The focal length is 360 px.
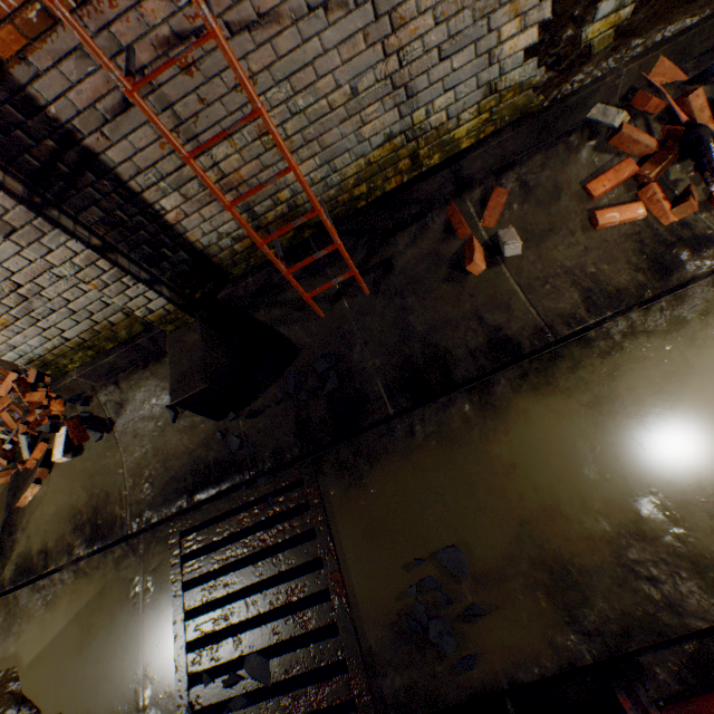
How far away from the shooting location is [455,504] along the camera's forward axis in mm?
2400

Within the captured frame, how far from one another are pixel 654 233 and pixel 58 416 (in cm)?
561

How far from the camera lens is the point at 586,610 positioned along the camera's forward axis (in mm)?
1967

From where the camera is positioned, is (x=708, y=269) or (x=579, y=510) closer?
(x=579, y=510)

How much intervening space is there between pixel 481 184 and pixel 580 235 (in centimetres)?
84

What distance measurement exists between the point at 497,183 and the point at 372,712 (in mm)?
3636

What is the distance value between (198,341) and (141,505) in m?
1.58

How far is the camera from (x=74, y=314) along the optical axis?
9.29ft

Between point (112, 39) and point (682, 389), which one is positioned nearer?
point (112, 39)

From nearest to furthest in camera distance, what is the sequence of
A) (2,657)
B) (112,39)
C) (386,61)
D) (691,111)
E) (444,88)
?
(112,39)
(386,61)
(444,88)
(691,111)
(2,657)

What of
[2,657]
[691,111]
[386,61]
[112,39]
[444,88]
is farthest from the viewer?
[2,657]

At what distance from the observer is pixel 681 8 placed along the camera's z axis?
2.36 meters

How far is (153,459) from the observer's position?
10.7 ft

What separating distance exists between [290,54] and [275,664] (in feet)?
12.1

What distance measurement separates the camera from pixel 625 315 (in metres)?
2.51

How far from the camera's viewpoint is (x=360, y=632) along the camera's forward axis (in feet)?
7.53

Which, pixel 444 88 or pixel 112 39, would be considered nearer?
pixel 112 39

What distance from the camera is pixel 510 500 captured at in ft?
7.55

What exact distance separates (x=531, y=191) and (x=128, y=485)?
425 cm

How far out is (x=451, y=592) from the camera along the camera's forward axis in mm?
2213

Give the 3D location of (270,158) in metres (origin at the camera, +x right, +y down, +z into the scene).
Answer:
(-0.56, -1.29, 2.33)

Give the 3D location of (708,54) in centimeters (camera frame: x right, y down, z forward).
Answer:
(254, -218, 257)

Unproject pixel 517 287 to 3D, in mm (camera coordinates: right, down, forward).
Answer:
(1211, -528, 2701)
